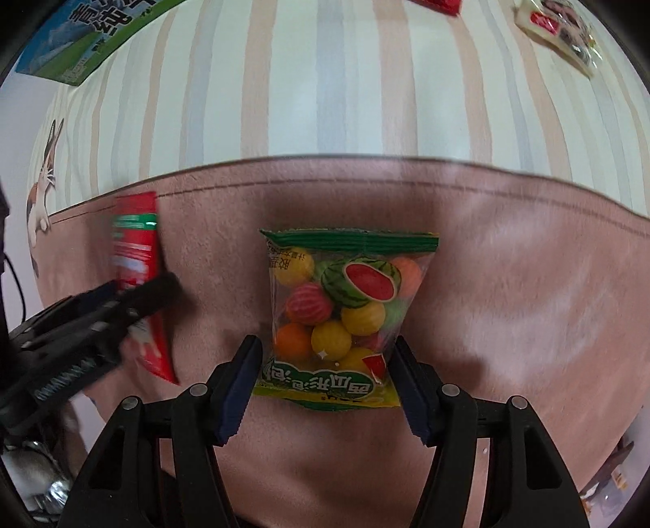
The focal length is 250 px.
How far into the scene is the point at (366, 389), counting from the camera in cm? Tell me briefly.

Approximately 9.4 centimetres.

Give the depth of the point at (338, 366) relative to the camera. In cm, please. Answer in a sentence.

The depth is 9.1 centimetres.

How far away from the viewer does the point at (382, 239) sit in cm? Answer in a sentence.

The camera is 7.8 centimetres from the point at (382, 239).

